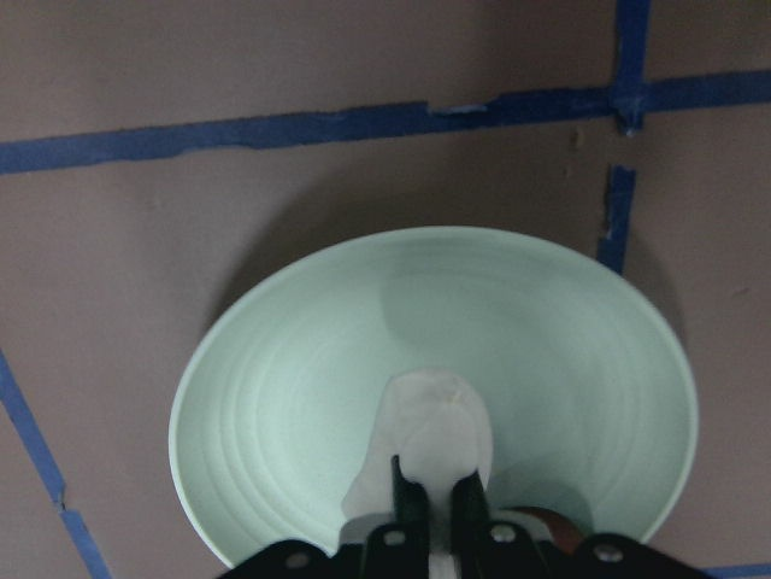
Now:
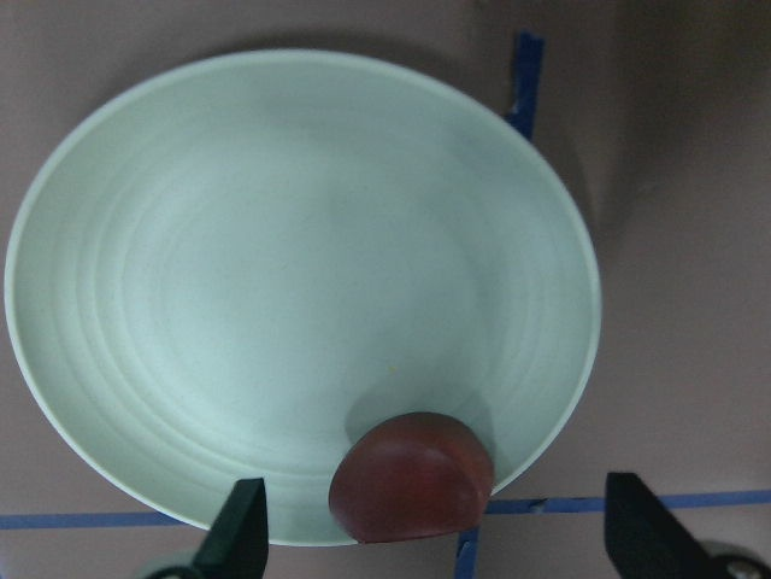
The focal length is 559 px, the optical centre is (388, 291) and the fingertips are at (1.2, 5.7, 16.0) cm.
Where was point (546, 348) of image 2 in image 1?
[644, 446]
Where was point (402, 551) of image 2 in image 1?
out of view
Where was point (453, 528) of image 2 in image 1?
out of view
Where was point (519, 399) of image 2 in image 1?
[618, 491]
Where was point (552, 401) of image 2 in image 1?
[651, 494]
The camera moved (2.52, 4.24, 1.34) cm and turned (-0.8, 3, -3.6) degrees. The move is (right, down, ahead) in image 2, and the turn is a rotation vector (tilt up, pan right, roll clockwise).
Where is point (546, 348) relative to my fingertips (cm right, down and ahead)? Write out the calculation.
Same point in image 1: (644, 446)
Lens distortion: small
Corrected for the turn = (644, 446) rotated by (0.8, -3, 3.6) degrees = (599, 449)
Disparity in y = 449 - 348 = 101 px
Pixels from centre = 449 - 291 = 158 px
Depth = (focal length × move down - pixels from centre × move ahead) / disparity = (559 × 4.24 - 158 × 1.34) / 101 = (2370.16 - 211.72) / 101 = 2158.44 / 101 = 21.4 cm
Right of the camera = (x - centre x) × depth / focal length = (546 - 388) × 21.4 / 559 = 6.0 cm
Down from the camera = (y - centre y) × depth / focal length = (348 - 291) × 21.4 / 559 = 2.2 cm
Offset = (right, down, depth) - fingertips = (6.0, 2.2, 21.4) - (1.2, 5.7, 16.0) = (4.8, -3.5, 5.4) cm
Between the fingers? no
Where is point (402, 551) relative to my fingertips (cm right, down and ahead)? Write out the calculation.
Same point in image 1: out of view, so can't triangulate
Estimated depth ≈ 28.6 cm
Right of the camera = (x - centre x) × depth / focal length = (402 - 388) × 28.6 / 559 = 0.7 cm
Down from the camera = (y - centre y) × depth / focal length = (551 - 291) × 28.6 / 559 = 13.3 cm
Offset = (right, down, depth) - fingertips = (0.7, 13.3, 28.6) - (1.2, 5.7, 16.0) = (-0.5, 7.6, 12.6) cm
Between the fingers? no
